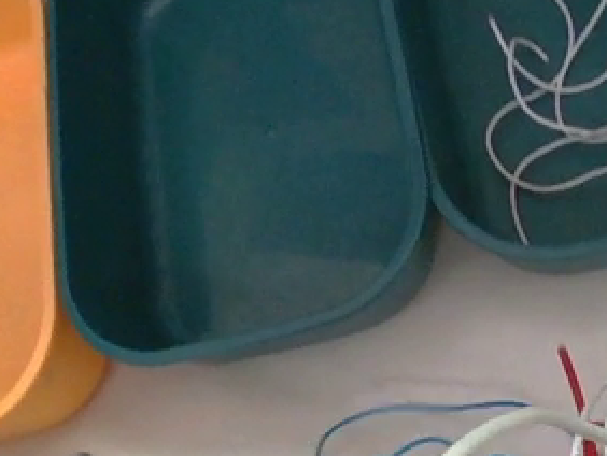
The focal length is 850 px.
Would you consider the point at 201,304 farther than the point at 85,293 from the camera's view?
Yes

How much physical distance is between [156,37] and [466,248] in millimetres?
210

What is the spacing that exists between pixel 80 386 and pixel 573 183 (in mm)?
239

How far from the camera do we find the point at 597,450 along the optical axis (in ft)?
1.070

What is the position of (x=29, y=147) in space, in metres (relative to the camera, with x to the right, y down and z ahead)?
(-0.149, -0.043, 0.475)

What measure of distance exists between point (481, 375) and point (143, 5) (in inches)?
10.59

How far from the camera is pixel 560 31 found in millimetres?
386

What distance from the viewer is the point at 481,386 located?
1.153 ft

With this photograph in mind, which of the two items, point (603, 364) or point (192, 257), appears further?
point (192, 257)

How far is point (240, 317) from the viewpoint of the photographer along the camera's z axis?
0.397m

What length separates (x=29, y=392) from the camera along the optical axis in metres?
0.354

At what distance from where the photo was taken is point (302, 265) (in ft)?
1.296

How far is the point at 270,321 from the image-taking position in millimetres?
391

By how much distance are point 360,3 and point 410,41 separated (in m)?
0.080

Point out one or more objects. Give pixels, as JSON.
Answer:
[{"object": "white cable", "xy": [530, 416]}]

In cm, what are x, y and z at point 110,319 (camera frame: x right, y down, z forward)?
(-8.3, 4.0, 37.2)

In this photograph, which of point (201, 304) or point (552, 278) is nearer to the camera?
point (552, 278)

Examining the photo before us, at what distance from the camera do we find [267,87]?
43.3 centimetres
